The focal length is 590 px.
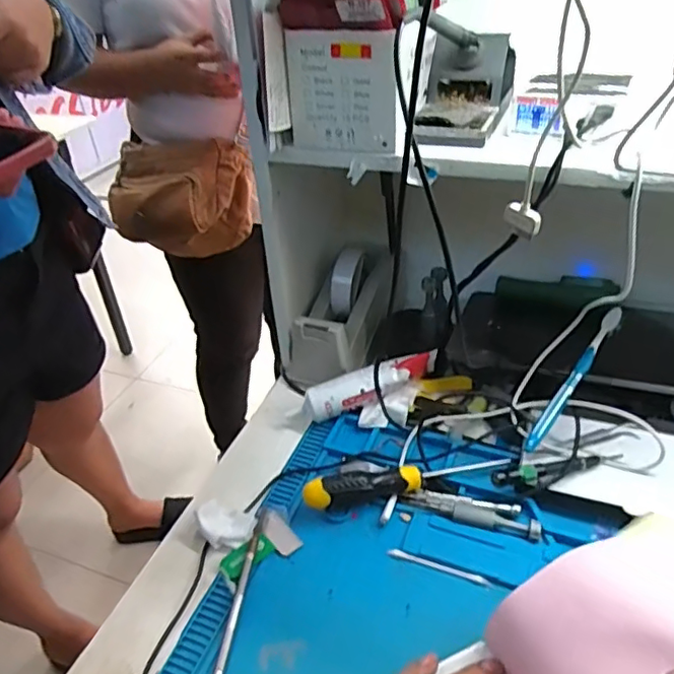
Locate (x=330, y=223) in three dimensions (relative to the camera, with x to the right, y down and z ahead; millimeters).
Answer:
(-8, -135, 696)

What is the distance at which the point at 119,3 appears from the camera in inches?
34.90

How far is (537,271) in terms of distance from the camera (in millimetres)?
698

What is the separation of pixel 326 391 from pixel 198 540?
0.187 metres

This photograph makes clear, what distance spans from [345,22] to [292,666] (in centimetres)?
48.1

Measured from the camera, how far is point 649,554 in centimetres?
38.1

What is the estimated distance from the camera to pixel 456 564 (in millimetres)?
481

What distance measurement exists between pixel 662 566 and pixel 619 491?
0.149 meters

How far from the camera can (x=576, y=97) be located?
1.566 feet

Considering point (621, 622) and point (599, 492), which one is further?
point (599, 492)

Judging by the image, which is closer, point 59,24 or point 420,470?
point 420,470

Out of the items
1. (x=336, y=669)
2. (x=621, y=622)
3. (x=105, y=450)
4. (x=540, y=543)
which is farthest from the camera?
(x=105, y=450)

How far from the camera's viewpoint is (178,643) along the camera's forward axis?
1.463ft

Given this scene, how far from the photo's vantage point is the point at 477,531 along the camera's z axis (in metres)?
0.498

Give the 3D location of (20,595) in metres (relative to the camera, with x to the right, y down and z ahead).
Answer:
(-0.550, 0.449, 1.019)

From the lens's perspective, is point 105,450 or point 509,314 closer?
point 509,314

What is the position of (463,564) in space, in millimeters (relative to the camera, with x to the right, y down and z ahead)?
(104, 187, 480)

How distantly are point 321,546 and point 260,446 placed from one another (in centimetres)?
13.9

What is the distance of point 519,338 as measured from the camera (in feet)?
2.314

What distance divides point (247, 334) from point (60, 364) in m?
0.447

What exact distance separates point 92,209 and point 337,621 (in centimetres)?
64.1

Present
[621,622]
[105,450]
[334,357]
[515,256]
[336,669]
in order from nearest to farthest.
[621,622]
[336,669]
[334,357]
[515,256]
[105,450]

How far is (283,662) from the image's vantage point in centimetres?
43.0
